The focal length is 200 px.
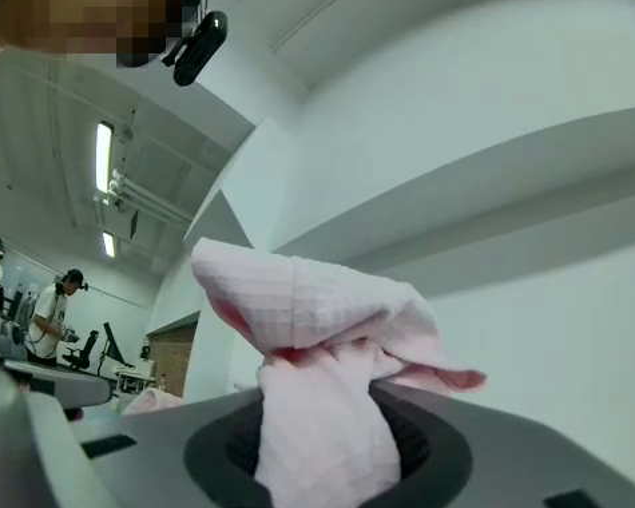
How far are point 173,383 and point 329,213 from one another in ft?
6.195

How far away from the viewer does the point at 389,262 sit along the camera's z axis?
44.8 cm

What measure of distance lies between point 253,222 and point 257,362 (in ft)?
1.233

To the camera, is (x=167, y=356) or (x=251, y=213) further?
(x=167, y=356)

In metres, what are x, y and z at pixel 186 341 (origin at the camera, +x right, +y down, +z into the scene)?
(-1.082, 0.679, 1.390)

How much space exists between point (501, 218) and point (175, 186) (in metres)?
3.288

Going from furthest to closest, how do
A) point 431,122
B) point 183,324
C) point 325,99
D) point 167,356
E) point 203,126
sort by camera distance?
point 167,356
point 183,324
point 325,99
point 203,126
point 431,122

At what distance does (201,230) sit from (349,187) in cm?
52.4

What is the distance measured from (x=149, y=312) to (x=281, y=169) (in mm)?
5574

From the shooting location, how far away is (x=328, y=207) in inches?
17.01

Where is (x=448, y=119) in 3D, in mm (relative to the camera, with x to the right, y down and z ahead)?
(236, -258, 305)

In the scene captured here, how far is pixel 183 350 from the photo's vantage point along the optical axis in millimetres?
1353

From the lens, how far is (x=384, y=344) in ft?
0.322

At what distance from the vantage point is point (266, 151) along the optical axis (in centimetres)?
72.6

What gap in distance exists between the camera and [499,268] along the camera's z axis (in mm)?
280

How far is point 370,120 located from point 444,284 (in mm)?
454

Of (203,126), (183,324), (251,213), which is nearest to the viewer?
(251,213)

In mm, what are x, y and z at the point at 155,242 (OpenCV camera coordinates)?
(-3169, -313, 3425)

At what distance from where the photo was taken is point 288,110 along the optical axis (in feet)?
3.547

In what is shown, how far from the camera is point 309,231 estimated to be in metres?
0.446

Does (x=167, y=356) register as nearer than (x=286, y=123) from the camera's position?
No

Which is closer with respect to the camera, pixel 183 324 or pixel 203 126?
pixel 203 126

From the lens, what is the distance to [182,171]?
229.3cm
